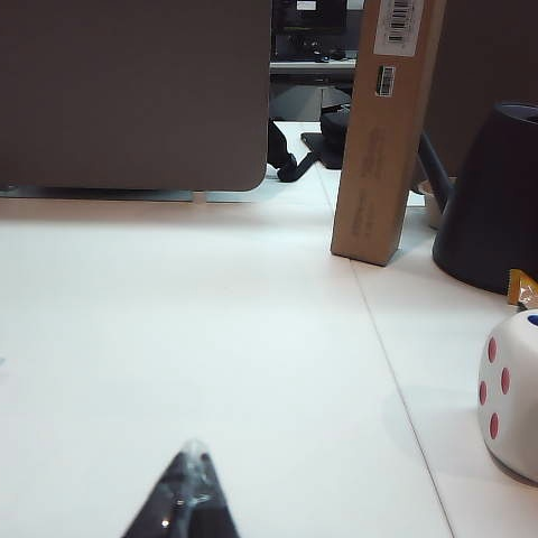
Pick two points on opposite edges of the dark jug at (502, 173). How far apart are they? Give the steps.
Actual size ≈ 19.3 cm
Edge pixels: (494, 291), (507, 103)
Size in pixels = √((507 - 494)² + (291 - 103)²) = 188 px
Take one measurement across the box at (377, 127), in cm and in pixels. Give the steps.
Actual size ≈ 7.4 cm
Edge pixels: (349, 123), (420, 133)
Size in pixels = √((420 - 349)² + (133 - 123)²) = 72 px
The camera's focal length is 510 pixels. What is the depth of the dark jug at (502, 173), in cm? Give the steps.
Distance from the camera = focal length × actual size / size in pixels = 510 × 19.3 / 188 = 52.4 cm
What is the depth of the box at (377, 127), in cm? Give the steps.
Distance from the camera = focal length × actual size / size in pixels = 510 × 7.4 / 72 = 52.4 cm
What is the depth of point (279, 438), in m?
0.341
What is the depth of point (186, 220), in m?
0.734
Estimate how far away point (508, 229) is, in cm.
51.8
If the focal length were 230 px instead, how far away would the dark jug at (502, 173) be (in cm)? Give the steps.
Distance from the camera = focal length × actual size / size in pixels = 230 × 19.3 / 188 = 23.6 cm
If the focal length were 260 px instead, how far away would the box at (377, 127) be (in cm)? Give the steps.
Distance from the camera = focal length × actual size / size in pixels = 260 × 7.4 / 72 = 26.7 cm
